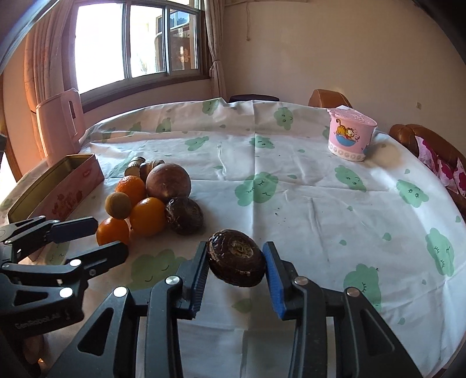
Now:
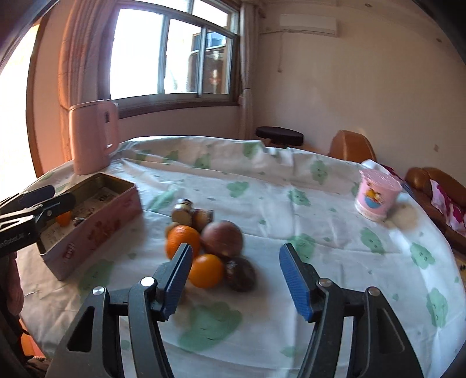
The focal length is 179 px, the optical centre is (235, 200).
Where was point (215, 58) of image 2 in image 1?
[181, 36]
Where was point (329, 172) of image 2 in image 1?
[295, 117]
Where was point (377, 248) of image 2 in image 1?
[357, 185]
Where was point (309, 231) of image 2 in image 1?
[270, 169]
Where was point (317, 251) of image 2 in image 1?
[280, 187]
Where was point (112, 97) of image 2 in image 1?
[80, 91]
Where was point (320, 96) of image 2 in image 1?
[293, 59]
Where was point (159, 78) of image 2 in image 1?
[125, 63]
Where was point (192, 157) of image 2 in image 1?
[154, 124]
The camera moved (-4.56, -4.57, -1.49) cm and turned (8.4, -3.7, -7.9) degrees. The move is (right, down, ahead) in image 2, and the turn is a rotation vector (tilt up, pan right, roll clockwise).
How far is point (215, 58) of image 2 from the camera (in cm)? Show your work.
Same point in image 1: (181, 36)
Lens distortion: too large to triangulate
Estimated depth ≈ 164.8 cm
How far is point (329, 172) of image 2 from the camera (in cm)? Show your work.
Same point in image 1: (295, 117)
Lens distortion: too large to triangulate
Estimated depth ≈ 38.4 cm
